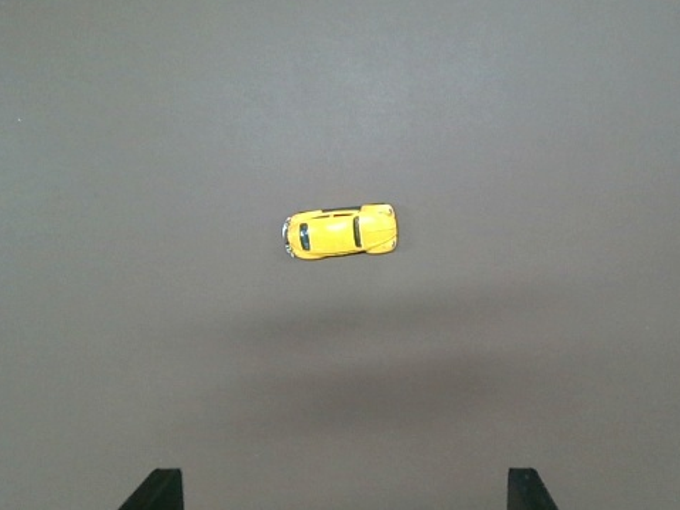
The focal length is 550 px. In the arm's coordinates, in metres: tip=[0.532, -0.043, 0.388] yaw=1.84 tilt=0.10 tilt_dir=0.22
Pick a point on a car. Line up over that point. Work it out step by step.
Car: at (328, 233)
Going straight down, the gripper lands at: (373, 259)
Offset right in the image ≈ -0.042 m
Offset up in the image ≈ 0.029 m
Image right, in the arm's axes = (cos(yaw), sin(yaw)) = (cos(1.84), sin(1.84)) = (-0.266, 0.964)
Image up, in the arm's axes = (-sin(yaw), cos(yaw)) = (-0.964, -0.266)
Move = offset right × image right + offset up × image up = -0.042 × (-0.266, 0.964) + 0.029 × (-0.964, -0.266) = (-0.017, -0.048) m
New position = tip + move = (0.532, -0.043) + (-0.017, -0.048) = (0.515, -0.091) m
Length of the move = √((-0.017)² + (-0.048)²) = 0.051 m
Lined up to begin with (within 0.02 m)? 0.051 ≥ 0.02, so no
